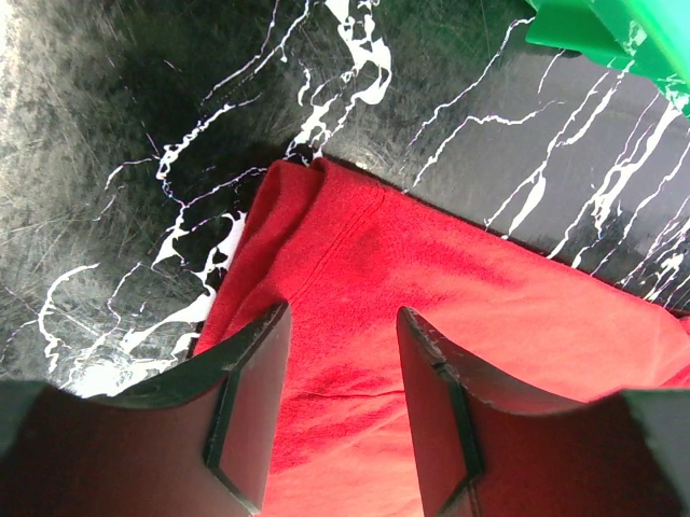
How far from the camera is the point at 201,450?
6.5 centimetres

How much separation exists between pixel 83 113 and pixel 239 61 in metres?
0.039

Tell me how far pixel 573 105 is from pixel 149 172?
156 millimetres

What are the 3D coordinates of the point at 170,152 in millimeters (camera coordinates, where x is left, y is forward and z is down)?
(46, 109, -29)

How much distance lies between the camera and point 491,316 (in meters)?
0.211

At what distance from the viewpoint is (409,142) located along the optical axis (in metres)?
0.140

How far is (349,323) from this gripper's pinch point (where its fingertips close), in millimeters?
20

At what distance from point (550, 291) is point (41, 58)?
227 millimetres

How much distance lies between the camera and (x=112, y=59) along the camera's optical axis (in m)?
0.093

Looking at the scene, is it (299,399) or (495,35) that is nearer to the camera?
(495,35)

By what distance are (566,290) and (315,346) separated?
148 millimetres

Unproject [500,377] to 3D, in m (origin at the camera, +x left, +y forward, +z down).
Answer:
(-0.032, 0.086, 0.024)

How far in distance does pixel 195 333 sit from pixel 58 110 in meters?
0.078

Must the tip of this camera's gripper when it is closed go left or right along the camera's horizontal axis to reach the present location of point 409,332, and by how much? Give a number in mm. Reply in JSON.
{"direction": "right", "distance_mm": 21}

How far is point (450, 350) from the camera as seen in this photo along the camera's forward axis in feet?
0.335

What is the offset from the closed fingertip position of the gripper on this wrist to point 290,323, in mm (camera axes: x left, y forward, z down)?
(19, 5, 3)

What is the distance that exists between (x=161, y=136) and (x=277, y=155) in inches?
1.24

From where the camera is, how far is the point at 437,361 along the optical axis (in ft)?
0.312

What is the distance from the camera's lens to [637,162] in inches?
8.03

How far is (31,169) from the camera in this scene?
9.8cm

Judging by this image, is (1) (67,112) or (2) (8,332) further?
(2) (8,332)

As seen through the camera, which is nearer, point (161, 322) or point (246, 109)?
point (246, 109)

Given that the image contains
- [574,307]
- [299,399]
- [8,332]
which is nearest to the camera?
[8,332]

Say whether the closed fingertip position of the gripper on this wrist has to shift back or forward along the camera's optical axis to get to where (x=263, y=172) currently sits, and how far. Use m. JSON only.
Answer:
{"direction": "back", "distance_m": 0.026}

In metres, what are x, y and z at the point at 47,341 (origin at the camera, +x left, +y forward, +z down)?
(0.088, 0.122, 0.023)

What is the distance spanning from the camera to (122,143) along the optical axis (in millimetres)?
103

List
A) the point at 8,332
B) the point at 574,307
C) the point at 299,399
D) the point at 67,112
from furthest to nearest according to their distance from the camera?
the point at 574,307
the point at 299,399
the point at 8,332
the point at 67,112
